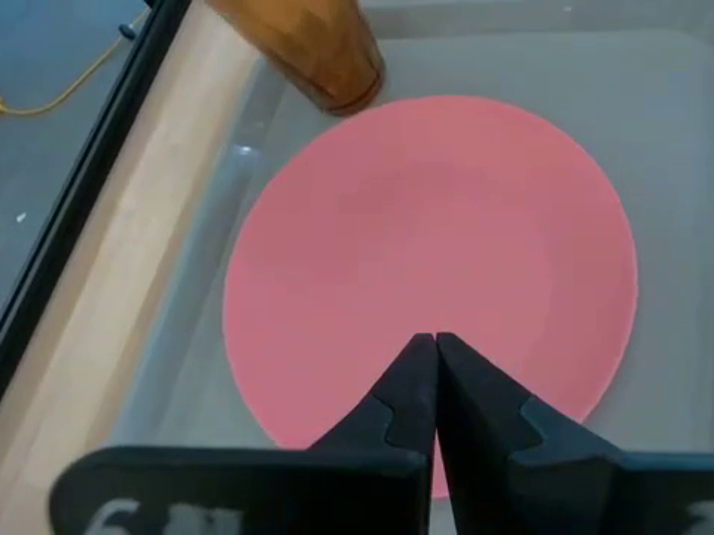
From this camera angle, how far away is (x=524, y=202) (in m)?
0.284

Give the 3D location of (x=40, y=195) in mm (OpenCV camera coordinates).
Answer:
(-1225, -280, 1937)

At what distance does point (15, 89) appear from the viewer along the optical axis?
7.546 ft

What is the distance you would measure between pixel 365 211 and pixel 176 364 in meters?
0.170

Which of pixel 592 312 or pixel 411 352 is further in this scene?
pixel 592 312

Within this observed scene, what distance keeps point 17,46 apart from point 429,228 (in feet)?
9.533

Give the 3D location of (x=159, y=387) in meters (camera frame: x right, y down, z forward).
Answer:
(-0.135, 0.083, 0.339)

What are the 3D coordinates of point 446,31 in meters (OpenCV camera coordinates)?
(0.068, -0.177, 0.358)

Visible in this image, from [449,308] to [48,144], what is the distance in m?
2.266

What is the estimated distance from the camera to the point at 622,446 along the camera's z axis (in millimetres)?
232

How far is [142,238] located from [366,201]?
200mm

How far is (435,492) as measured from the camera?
0.242 metres

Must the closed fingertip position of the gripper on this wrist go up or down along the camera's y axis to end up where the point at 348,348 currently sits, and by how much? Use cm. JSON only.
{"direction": "down", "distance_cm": 2.9}

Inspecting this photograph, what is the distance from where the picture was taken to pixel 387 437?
0.061 meters

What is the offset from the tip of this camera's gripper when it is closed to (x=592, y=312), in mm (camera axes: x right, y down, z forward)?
(108, 4, 139)

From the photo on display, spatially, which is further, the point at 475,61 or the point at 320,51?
the point at 475,61

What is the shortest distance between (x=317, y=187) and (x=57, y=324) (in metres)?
0.249

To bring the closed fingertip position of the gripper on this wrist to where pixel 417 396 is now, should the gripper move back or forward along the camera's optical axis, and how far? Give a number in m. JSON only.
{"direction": "back", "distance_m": 0.035}

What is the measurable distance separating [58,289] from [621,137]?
0.445 metres

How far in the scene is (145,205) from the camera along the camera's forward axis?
1.368 ft

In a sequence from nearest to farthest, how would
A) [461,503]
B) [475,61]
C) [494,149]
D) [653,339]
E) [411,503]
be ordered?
[411,503] < [461,503] < [653,339] < [494,149] < [475,61]

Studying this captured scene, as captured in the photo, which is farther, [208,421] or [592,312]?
[208,421]

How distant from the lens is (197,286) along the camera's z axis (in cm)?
36.0

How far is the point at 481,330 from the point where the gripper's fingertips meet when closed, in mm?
172

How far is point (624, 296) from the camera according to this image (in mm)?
242

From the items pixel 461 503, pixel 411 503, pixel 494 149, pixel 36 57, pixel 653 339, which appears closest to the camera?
pixel 411 503

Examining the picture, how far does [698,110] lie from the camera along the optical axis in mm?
275
